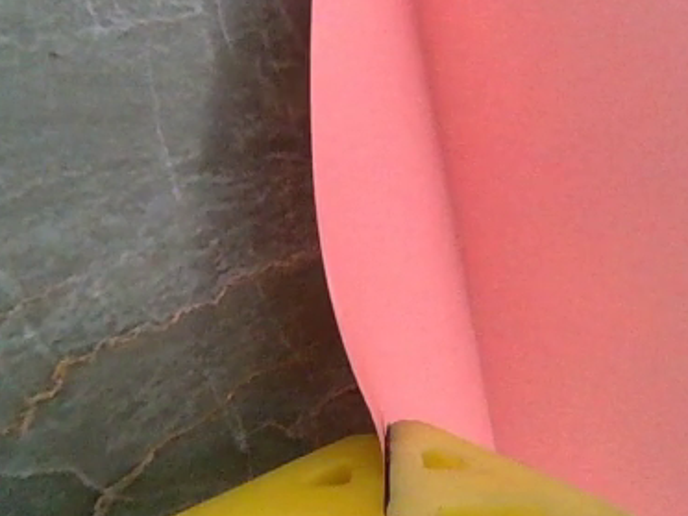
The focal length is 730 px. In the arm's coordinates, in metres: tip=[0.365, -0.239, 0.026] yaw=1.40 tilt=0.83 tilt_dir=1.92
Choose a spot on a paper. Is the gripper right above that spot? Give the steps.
Paper: at (653, 128)
Going straight down, the gripper lands at: (343, 436)
Error right in the picture ≈ 0.030 m
Error up in the picture ≈ 0.042 m
Picture right, in the arm's axes = (cos(yaw), sin(yaw)) = (cos(1.40), sin(1.40)) = (0.170, 0.985)
Picture up, in the arm's axes = (-sin(yaw), cos(yaw)) = (-0.985, 0.170)
Move = error right × picture right + error up × picture up = 0.030 × (0.170, 0.985) + 0.042 × (-0.985, 0.170) = (-0.036, 0.037) m
New position = tip + move = (0.365, -0.239) + (-0.036, 0.037) = (0.329, -0.202) m
Length of the move = √((-0.036)² + 0.037²) = 0.052 m
Lined up (within 0.02 m)? 0.052 ≥ 0.02, so no
